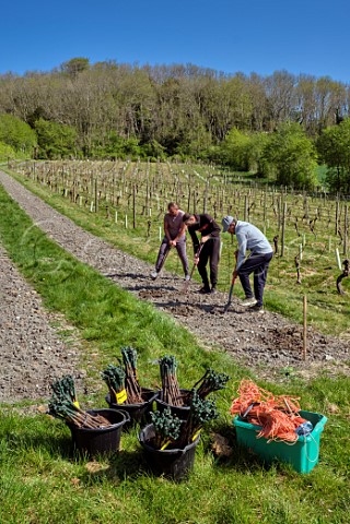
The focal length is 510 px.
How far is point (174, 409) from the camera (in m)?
4.473
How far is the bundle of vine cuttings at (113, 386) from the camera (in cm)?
453.9
